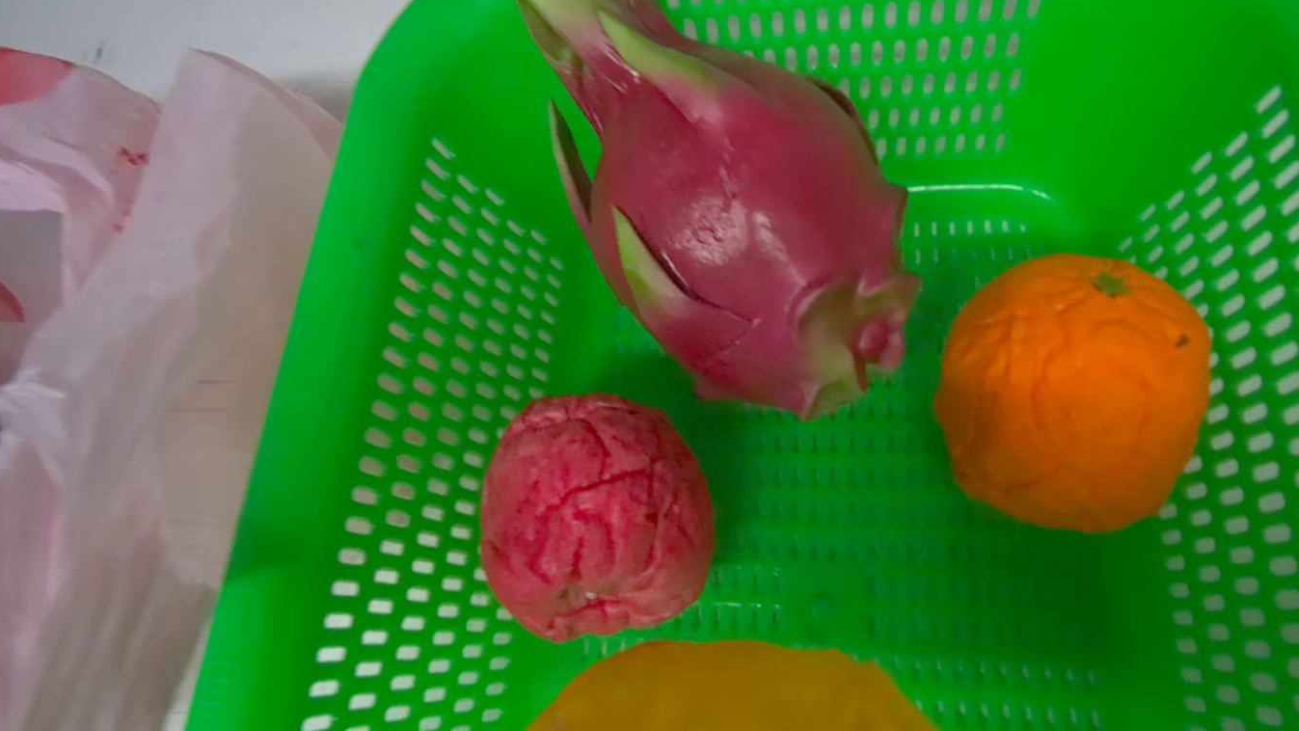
Query: Find the distance between the bumpy red fruit @ [598, 519] and the camera. A rough figure will do. Tell me briefly.
Result: The depth is 17 centimeters.
Query: Find the distance between the orange citrus and the camera. A rough figure will do. Tell me briefly.
Result: The depth is 16 centimeters.
Query: Find the distance between the dragon fruit @ [727, 235] and the camera. A rough figure will do. Tell me briefly.
Result: The depth is 17 centimeters.
Query: how wide the bumpy red fruit @ [598, 519] is? A rough figure will do. Tell me briefly.
Result: It measures about 6 centimeters.
